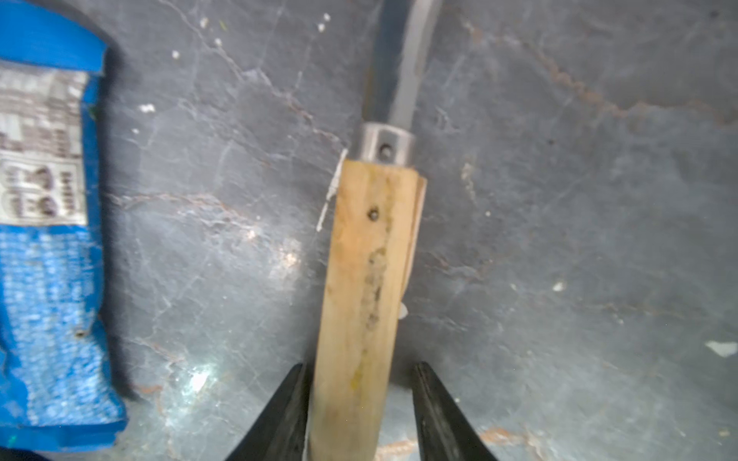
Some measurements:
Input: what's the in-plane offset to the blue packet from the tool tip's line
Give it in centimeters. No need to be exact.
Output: left: 10, down: 0
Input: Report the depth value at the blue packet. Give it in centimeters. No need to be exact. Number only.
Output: 9
